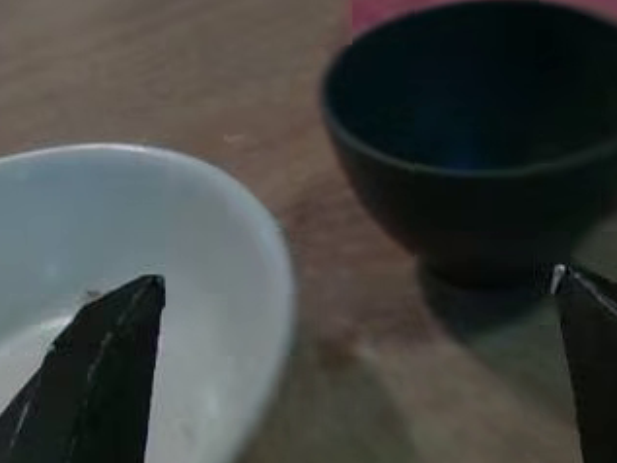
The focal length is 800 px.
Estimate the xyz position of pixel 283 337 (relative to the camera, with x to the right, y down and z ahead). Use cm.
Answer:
(-0.6, 2.3, 17.6)

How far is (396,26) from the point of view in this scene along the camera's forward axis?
25.5cm

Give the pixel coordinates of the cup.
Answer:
(505, 133)

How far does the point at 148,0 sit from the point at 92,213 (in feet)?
0.839

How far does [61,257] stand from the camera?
250 mm

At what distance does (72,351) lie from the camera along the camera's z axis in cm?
8.7

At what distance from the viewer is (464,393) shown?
217mm

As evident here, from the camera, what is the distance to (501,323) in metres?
0.234

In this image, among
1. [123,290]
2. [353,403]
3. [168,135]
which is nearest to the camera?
[123,290]

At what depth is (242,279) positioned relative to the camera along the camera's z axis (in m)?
0.210

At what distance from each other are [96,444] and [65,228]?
0.179 meters

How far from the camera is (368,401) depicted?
0.219 metres

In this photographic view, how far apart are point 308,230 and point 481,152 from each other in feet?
0.211

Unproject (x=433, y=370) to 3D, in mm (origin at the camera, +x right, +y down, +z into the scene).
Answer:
(34, 38, 224)

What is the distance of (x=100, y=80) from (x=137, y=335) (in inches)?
12.66

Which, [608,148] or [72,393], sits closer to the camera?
[72,393]

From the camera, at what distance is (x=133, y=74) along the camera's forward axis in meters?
0.394

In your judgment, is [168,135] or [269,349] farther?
[168,135]
